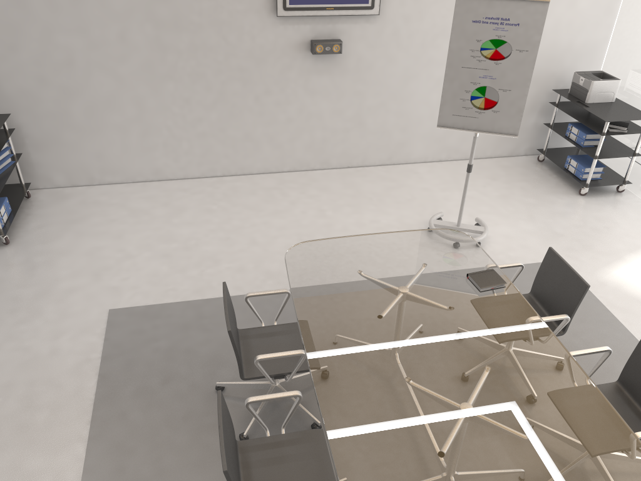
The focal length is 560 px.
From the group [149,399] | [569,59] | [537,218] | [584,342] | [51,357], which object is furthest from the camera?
[569,59]

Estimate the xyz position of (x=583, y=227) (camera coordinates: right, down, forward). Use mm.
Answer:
(2560, -131, 5399)

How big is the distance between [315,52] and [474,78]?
5.70 ft

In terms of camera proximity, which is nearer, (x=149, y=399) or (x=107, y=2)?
(x=149, y=399)

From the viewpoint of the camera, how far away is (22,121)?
535 cm

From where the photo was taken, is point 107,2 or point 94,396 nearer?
point 94,396

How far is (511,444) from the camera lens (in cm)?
244

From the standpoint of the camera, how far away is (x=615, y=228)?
5.39 meters

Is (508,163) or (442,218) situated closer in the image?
(442,218)

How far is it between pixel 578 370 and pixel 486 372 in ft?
1.56

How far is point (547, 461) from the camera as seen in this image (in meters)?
2.37

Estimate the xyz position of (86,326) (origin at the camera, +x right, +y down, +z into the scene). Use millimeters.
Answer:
(-1706, 626, 4040)

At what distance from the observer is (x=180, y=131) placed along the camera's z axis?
225 inches

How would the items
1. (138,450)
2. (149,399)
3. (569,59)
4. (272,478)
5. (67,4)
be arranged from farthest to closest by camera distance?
(569,59), (67,4), (149,399), (138,450), (272,478)

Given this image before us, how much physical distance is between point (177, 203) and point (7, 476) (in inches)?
120

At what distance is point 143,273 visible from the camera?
4.59 meters

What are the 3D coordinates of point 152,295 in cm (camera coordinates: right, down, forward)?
(-132, 43, 435)

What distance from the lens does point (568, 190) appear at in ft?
19.8

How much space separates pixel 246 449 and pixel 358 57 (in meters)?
4.22

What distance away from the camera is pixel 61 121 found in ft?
17.8

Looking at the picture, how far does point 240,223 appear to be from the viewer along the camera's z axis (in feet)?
17.3

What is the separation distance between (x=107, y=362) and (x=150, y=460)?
2.87ft

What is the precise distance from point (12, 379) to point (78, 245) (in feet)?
5.14
